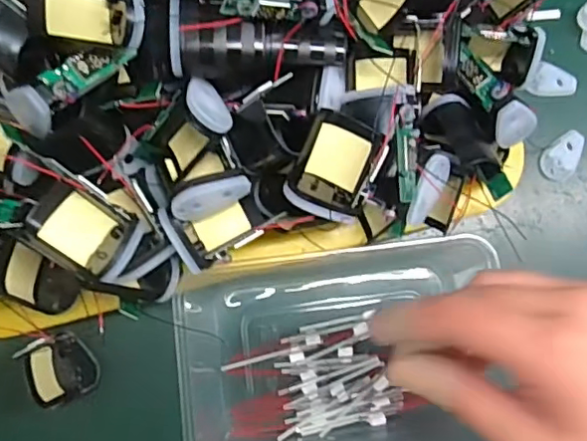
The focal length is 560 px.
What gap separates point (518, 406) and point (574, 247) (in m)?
0.184

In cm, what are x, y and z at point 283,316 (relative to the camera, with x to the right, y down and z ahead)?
(-0.6, 5.6, 33.2)

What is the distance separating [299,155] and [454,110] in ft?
0.267

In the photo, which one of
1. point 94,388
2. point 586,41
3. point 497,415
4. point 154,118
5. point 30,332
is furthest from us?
point 586,41

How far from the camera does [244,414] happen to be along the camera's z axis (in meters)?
0.322

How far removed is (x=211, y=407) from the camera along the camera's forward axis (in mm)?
326

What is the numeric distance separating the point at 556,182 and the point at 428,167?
0.145 metres

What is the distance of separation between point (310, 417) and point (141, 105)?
0.627 ft

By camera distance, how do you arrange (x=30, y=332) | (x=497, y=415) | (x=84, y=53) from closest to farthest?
(x=497, y=415) → (x=84, y=53) → (x=30, y=332)

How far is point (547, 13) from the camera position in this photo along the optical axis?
1.172 feet

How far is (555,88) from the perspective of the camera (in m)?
0.352

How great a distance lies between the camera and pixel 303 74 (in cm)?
25.5

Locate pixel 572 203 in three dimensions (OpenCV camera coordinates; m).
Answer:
(0.179, -0.011, 0.348)

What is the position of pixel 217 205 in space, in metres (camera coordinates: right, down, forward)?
(-0.035, -0.007, 0.257)

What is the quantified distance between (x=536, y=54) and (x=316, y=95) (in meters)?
0.135

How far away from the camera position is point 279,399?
1.059ft

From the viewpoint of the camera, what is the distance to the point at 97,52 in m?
0.240

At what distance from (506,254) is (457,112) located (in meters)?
0.119

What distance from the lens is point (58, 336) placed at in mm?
316

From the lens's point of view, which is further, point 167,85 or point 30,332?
point 30,332

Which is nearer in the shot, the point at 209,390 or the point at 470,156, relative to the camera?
the point at 470,156

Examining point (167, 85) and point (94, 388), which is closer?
point (167, 85)

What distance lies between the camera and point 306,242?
0.303m
